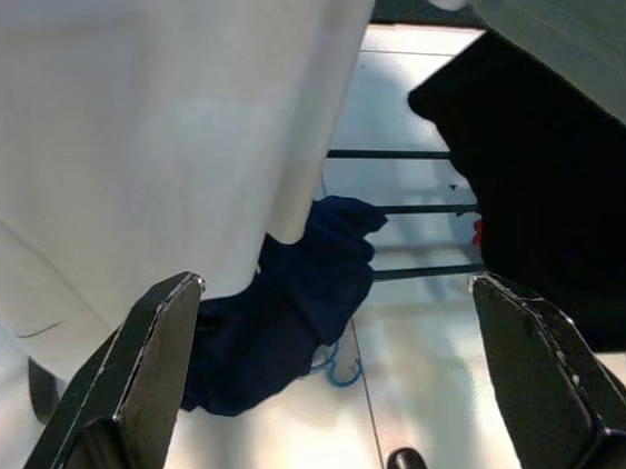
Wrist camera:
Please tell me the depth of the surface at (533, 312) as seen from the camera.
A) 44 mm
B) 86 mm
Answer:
B)
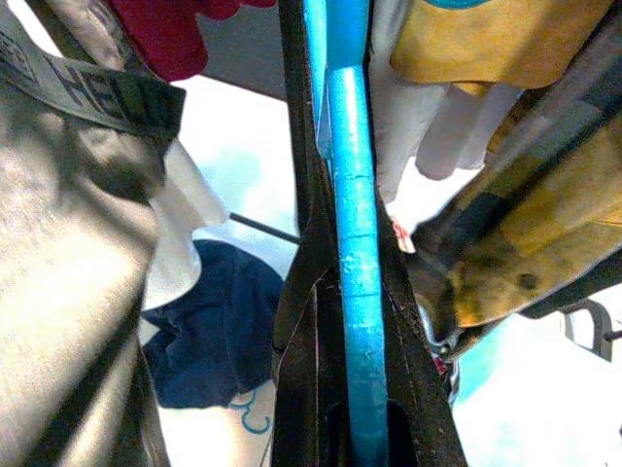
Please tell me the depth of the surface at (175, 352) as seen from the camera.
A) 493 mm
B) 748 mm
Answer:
B)
